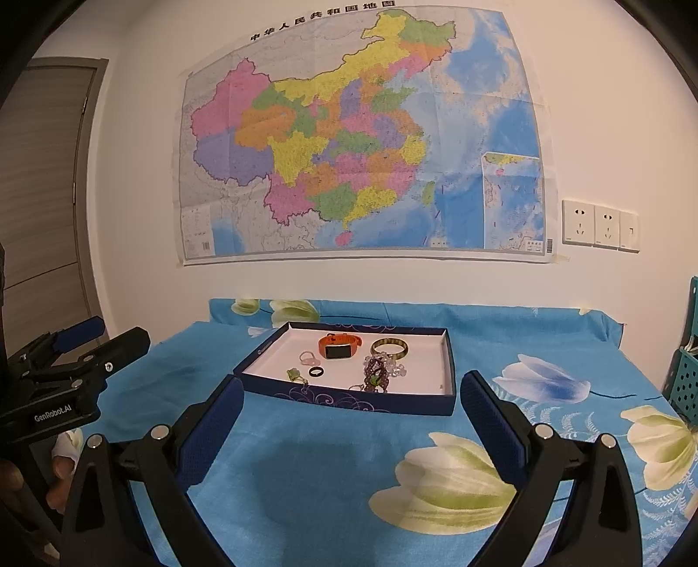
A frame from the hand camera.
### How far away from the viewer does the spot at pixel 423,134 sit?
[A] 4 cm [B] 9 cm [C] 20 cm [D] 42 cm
[D]

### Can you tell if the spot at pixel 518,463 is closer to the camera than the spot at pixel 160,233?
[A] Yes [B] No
[A]

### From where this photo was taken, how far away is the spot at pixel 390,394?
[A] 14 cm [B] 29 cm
[B]

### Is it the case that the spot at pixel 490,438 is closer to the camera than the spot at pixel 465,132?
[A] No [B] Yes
[B]

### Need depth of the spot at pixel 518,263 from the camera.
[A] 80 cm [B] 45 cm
[B]

